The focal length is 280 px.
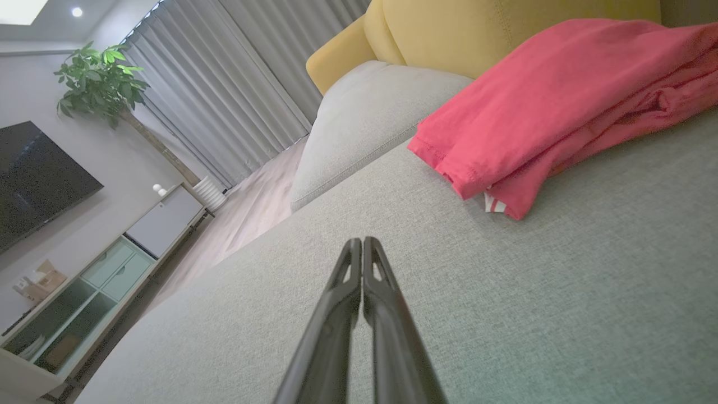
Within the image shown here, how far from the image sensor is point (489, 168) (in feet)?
0.617

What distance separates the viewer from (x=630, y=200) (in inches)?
6.35

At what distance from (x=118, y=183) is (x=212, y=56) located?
5.754 feet

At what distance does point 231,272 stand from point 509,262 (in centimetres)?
37.8

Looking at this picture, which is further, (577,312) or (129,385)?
(129,385)

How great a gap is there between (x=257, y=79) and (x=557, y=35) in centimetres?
370.4

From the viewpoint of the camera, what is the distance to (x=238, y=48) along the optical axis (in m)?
3.106

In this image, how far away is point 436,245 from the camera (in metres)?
0.219

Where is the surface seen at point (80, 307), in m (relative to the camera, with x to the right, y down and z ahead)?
(-1.720, 0.510, 1.630)

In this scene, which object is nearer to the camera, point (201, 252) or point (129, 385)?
point (129, 385)

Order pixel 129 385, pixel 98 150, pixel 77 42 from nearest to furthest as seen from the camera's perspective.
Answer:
pixel 129 385 → pixel 98 150 → pixel 77 42

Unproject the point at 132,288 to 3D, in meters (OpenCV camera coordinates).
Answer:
(-1.633, 0.461, 1.940)

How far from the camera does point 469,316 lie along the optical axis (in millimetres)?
167

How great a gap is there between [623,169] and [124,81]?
3.715m

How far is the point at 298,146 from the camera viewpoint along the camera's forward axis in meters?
3.314

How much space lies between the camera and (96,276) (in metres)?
1.772

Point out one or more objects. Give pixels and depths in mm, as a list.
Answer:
- curtains [236, 83]: 3301 mm

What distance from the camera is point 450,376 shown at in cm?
15.0
